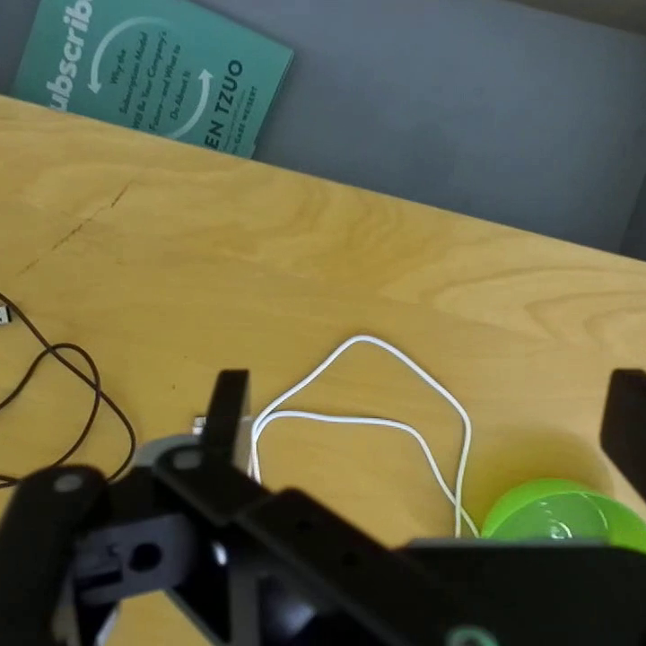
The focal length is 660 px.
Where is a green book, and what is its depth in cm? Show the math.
Position in the image: (149, 65)
Edges: (32, 31), (275, 94)
Apparent span = √((275 − 32)² + (94 − 31)²) = 251 px
True span ≈ 23.6 cm
Distance = focal length × true span ÷ apparent span = 660 × 23.6 ÷ 251 = 62.1 cm
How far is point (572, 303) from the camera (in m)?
0.443
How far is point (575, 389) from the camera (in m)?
0.453
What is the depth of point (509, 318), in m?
0.448
